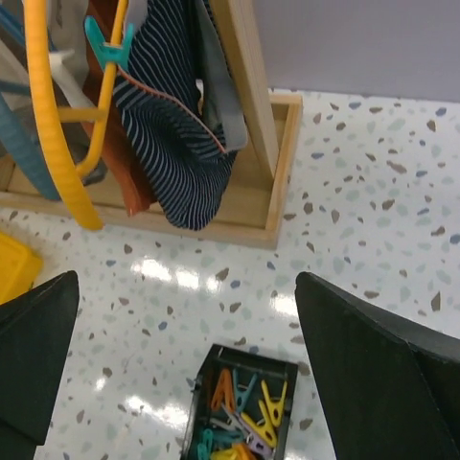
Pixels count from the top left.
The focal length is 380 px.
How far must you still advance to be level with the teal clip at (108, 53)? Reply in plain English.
Approx. 15.3 cm.
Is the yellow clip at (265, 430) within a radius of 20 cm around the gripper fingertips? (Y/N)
N
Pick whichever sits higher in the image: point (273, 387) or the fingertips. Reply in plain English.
In the image, the fingertips appear higher than point (273, 387).
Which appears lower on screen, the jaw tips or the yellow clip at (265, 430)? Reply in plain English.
The yellow clip at (265, 430) is lower in the camera image.
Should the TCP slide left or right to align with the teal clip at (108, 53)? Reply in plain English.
Pretty sure it's left.
